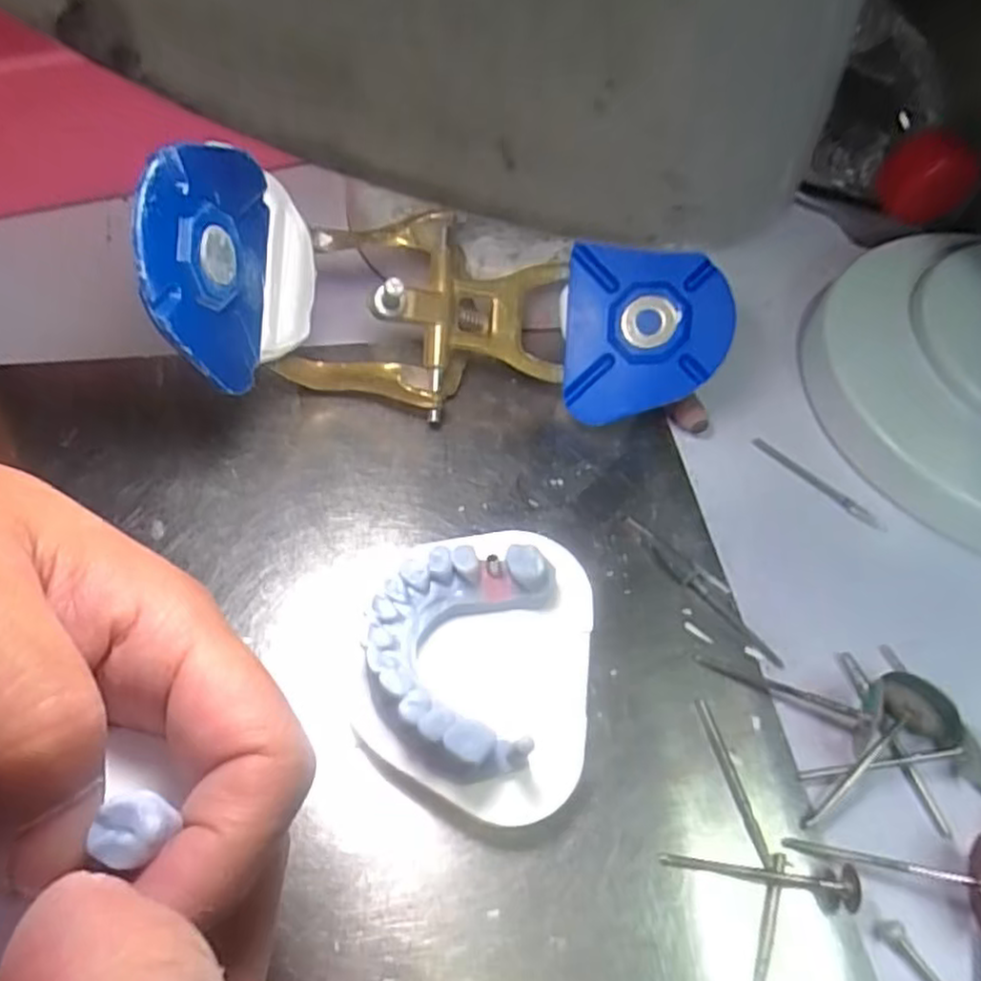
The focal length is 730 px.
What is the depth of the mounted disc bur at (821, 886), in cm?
18.0
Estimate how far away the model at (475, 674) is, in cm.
19.4
